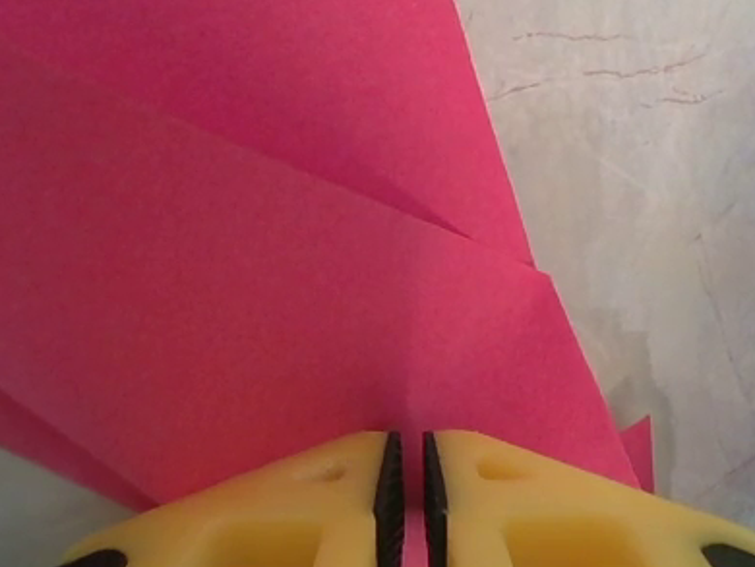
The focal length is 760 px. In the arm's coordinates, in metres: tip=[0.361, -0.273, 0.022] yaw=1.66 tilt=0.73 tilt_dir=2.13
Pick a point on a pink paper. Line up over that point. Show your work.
Pink paper: pixel (206, 312)
Going straight down, the gripper lands at: (400, 462)
Offset right in the picture ≈ -0.025 m
Offset up in the picture ≈ 0.025 m
Picture right, in the arm's axes = (cos(yaw), sin(yaw)) = (cos(1.66), sin(1.66)) = (-0.089, 0.996)
Picture up, in the arm's axes = (-sin(yaw), cos(yaw)) = (-0.996, -0.089)
Move = offset right × picture right + offset up × picture up = -0.025 × (-0.089, 0.996) + 0.025 × (-0.996, -0.089) = (-0.023, -0.027) m
Goal = tip + move = (0.361, -0.273) + (-0.023, -0.027) = (0.338, -0.300) m
Length of the move = √((-0.023)² + (-0.027)²) = 0.035 m
Lined up before the move (within 0.02 m)? 0.035 ≥ 0.02, so no
